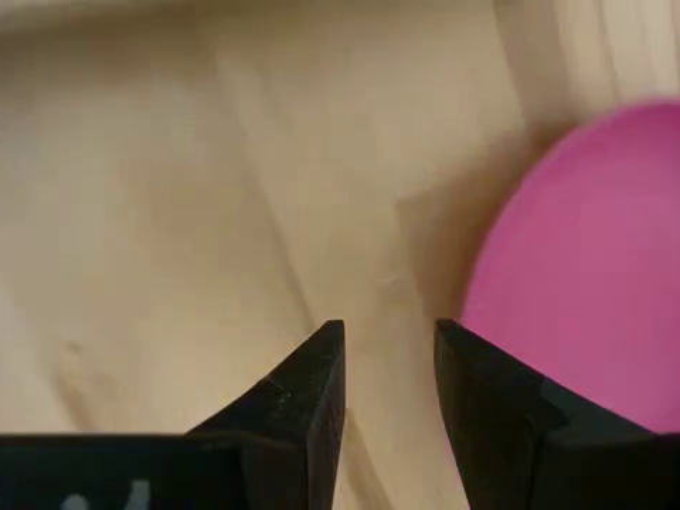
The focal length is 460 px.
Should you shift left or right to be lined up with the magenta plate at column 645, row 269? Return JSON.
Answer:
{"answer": "right"}
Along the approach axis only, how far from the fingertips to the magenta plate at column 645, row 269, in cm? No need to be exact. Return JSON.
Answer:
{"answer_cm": 11}
